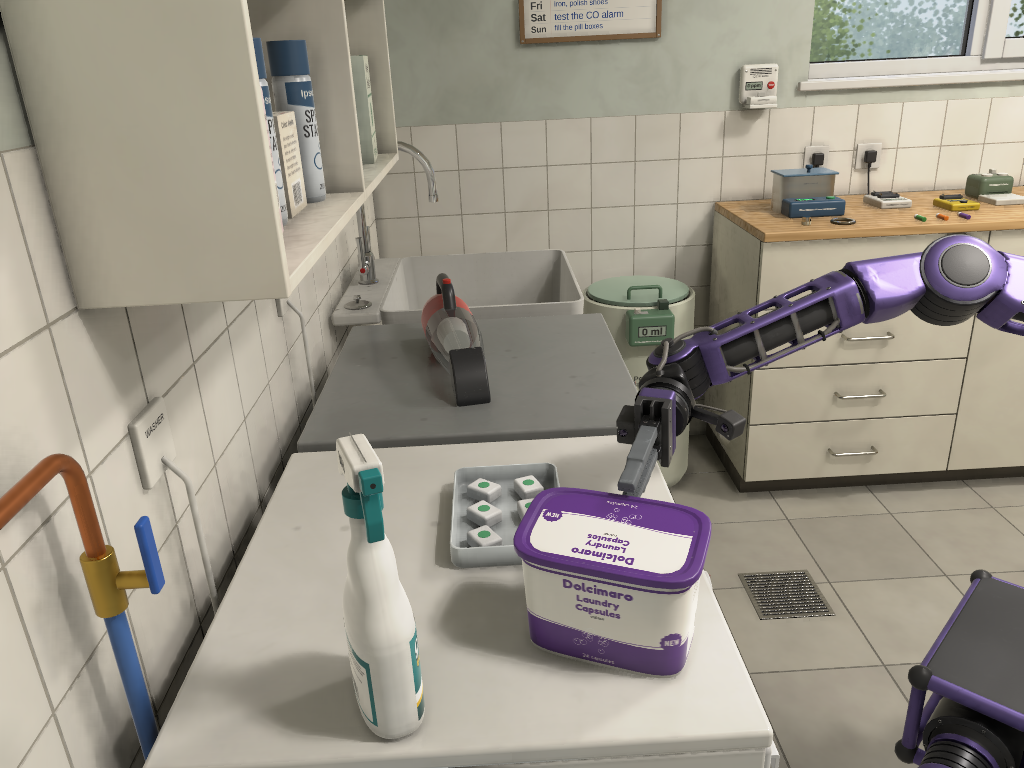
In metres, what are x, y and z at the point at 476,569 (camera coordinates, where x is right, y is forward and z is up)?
(-0.042, 0.937, -0.217)

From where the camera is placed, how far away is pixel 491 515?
100.6 cm

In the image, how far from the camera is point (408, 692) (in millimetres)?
691

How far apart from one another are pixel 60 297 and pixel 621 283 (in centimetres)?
213.0

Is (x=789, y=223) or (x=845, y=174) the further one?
(x=845, y=174)

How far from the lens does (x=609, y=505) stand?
0.805 meters

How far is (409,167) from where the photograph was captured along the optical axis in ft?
8.874

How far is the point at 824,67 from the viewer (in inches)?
108.28

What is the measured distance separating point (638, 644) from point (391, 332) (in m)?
1.144

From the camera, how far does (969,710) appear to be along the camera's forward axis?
44.74 inches

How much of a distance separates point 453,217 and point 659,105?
0.783 metres

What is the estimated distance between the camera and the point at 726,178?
2.756 meters

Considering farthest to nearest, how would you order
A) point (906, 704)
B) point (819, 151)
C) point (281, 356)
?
point (819, 151) > point (906, 704) > point (281, 356)

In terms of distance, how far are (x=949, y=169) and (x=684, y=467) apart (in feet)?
4.525

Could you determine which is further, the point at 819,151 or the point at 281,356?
the point at 819,151

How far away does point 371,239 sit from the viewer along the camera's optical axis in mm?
2654

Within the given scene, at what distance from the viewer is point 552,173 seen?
2.729 meters

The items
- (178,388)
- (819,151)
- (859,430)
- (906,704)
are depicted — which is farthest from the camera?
(819,151)

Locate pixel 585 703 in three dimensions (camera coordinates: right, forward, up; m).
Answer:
(0.068, 0.737, -0.294)

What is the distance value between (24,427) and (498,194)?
87.48 inches

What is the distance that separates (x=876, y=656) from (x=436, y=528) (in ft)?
4.762

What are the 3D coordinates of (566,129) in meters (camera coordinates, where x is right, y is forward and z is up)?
(0.182, 2.676, 0.850)

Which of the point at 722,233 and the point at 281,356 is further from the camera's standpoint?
the point at 722,233
